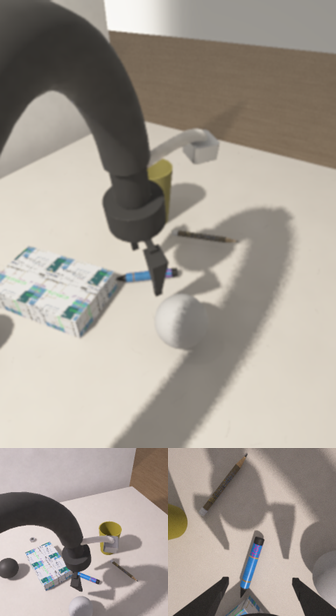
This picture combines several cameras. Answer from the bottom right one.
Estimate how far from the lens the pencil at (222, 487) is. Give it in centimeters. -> It's about 21 cm away.
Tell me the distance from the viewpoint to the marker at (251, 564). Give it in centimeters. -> Around 20 cm.
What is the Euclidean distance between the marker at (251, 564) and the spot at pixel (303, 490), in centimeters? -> Looks like 13 cm.
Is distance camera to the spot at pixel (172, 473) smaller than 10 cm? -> nope
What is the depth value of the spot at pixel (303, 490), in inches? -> Its depth is about 8 in.
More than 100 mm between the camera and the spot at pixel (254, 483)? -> yep
